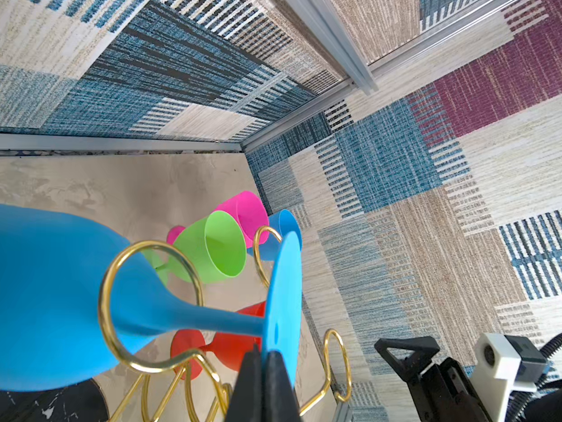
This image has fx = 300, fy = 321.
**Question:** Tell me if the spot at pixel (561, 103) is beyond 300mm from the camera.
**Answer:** Yep

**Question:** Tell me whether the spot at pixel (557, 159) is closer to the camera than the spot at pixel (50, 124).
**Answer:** Nope

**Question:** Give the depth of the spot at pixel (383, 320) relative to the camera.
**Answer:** Approx. 843mm

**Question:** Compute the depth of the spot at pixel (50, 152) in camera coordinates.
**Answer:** Approx. 414mm

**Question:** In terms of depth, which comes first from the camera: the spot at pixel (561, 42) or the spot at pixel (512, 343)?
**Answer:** The spot at pixel (512, 343)

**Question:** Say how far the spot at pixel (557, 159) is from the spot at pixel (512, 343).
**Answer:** Approx. 496mm

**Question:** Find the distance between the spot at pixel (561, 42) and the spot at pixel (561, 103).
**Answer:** Approx. 109mm

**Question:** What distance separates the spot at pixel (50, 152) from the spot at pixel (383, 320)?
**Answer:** Approx. 818mm

